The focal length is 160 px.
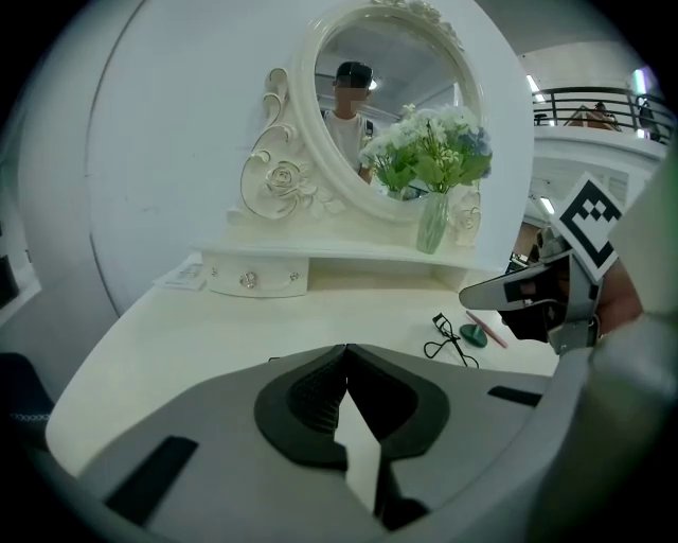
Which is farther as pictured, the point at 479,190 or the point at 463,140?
the point at 479,190

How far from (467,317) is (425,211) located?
0.236 meters

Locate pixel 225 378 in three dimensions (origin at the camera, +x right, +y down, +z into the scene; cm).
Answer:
(-5.6, 5.3, 6.0)

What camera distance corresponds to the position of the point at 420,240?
316mm

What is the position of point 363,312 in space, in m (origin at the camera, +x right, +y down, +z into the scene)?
(0.039, 0.070, 0.256)

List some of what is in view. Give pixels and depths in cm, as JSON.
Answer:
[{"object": "pencil", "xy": [485, 328], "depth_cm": 23.6}, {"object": "curler", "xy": [447, 340], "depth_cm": 20.6}]

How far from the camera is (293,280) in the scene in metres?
0.246

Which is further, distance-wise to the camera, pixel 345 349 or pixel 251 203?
pixel 251 203

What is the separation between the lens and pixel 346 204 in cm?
32.3

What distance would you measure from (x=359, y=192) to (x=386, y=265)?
193 millimetres

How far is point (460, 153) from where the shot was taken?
0.689ft

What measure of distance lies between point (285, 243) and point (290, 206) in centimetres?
11.4

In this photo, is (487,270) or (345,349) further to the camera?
(487,270)

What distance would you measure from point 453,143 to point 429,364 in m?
0.330

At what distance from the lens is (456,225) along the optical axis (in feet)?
1.319

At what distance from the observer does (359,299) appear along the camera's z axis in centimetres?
28.9

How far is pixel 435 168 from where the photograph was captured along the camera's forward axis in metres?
0.229

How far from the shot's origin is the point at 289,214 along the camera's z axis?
0.305m
